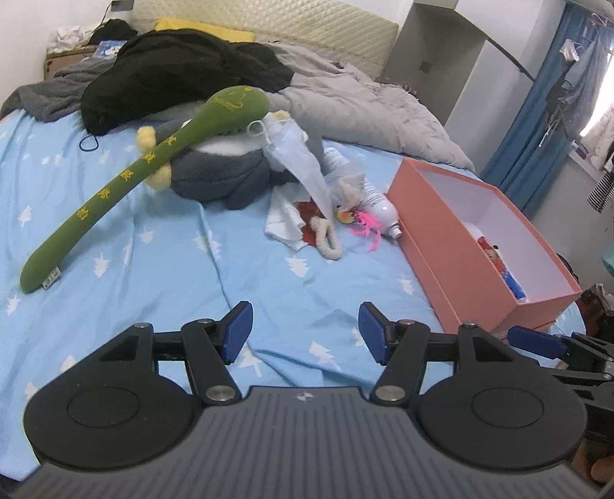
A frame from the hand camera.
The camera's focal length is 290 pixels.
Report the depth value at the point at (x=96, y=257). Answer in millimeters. 274
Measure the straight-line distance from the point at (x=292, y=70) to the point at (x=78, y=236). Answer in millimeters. 876
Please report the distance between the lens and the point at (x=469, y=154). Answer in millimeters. 2022
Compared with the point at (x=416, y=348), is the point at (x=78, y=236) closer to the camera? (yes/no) No
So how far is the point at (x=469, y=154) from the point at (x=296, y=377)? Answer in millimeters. 2388
